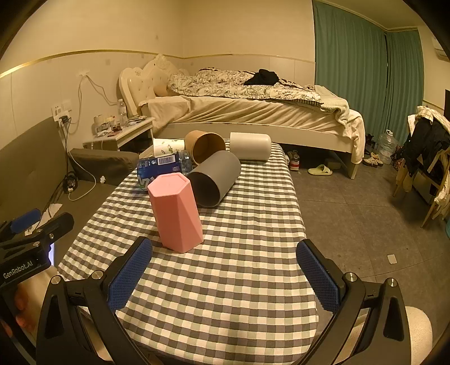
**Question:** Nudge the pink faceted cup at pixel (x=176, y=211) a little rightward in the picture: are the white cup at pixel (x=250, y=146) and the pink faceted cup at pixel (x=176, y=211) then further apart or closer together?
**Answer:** Closer together.

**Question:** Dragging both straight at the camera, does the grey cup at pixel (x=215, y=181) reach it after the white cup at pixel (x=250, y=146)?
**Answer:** No.

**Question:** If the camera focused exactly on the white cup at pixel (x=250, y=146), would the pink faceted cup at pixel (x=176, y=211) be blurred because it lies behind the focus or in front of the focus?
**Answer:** In front of the focus.

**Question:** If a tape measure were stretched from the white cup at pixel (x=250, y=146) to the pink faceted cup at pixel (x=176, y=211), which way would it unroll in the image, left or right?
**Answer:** Left.

